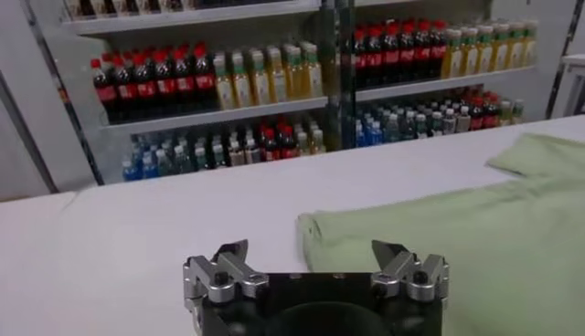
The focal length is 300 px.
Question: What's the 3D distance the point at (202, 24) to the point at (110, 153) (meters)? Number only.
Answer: 0.7

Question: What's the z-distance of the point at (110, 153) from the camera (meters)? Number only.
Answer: 1.3

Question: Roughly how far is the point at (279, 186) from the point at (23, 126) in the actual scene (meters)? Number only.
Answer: 1.9

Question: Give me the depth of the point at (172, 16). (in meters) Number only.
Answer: 1.0

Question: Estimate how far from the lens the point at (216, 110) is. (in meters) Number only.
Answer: 1.2

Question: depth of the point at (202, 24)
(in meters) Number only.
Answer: 1.3

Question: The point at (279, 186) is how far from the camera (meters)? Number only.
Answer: 0.5

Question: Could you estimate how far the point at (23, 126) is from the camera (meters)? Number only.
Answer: 1.6

